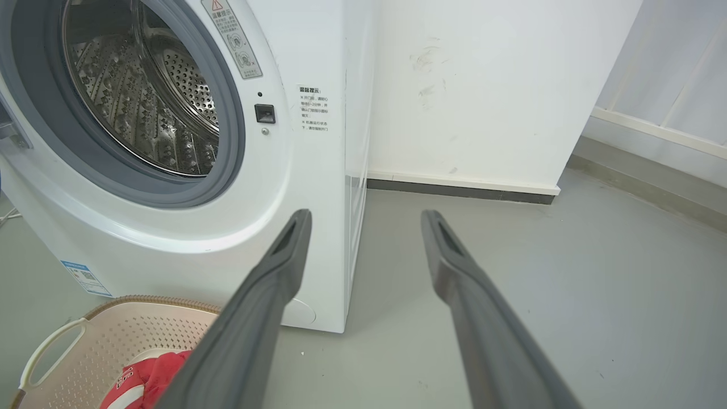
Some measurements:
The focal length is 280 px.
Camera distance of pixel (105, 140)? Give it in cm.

47.9

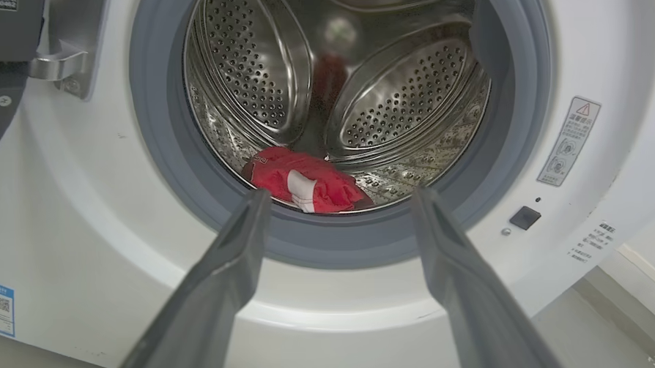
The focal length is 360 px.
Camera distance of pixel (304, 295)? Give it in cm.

42.4

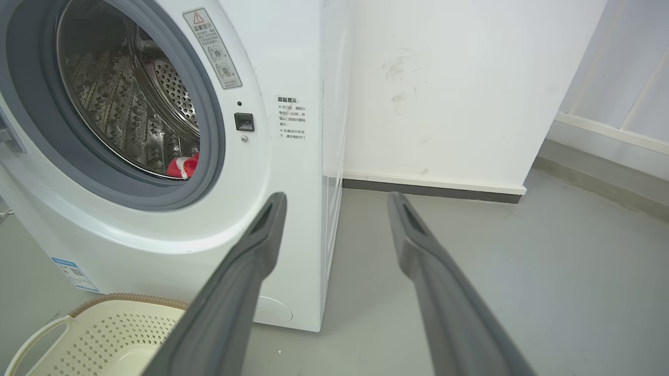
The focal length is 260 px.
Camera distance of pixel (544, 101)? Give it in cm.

76.0

